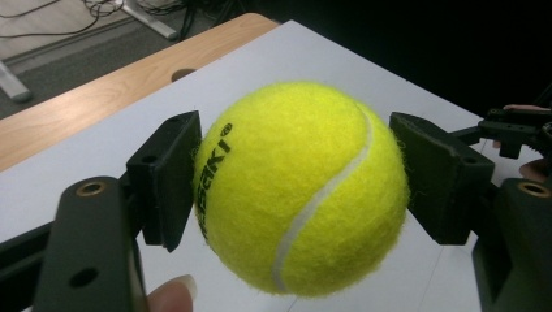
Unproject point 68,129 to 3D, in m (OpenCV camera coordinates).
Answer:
(-0.263, -0.034, 0.355)

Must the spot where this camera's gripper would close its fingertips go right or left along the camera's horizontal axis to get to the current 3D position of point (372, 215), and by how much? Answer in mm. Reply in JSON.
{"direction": "right", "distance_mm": 20}

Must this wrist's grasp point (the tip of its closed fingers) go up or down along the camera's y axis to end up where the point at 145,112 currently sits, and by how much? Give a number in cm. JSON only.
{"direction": "up", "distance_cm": 5.1}

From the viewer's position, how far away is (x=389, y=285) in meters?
0.27

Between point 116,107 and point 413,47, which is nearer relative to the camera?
point 116,107

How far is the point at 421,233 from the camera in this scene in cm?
30.5

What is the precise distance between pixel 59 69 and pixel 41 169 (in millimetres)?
1436

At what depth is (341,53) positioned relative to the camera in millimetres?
508

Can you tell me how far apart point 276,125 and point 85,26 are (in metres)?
2.06

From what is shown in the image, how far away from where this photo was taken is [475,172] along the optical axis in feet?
0.24

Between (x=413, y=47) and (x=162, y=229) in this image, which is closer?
(x=162, y=229)

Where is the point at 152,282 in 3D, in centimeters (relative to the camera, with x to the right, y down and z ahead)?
(-10.4, 10.8, 23.8)

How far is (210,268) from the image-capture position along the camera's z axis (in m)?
0.25

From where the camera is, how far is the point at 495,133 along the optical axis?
30.9 cm

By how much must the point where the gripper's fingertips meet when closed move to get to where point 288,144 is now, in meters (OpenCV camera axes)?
(-0.002, 0.002, -0.037)

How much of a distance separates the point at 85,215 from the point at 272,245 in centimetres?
4.4

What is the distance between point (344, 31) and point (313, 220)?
1.33 meters

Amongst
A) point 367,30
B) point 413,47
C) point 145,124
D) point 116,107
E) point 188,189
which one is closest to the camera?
point 188,189

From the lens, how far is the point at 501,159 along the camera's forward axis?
0.39 metres

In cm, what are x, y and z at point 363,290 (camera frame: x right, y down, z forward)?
(8.1, 12.4, 25.9)

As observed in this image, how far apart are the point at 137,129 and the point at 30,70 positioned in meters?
1.48

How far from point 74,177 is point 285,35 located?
407 millimetres

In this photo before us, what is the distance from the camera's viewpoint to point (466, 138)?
319 millimetres

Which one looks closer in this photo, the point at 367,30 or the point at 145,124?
the point at 145,124

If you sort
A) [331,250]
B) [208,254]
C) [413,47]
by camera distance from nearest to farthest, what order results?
[331,250]
[208,254]
[413,47]

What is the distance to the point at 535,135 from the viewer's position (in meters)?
0.29

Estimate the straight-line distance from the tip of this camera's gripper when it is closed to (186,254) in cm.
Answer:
19.6
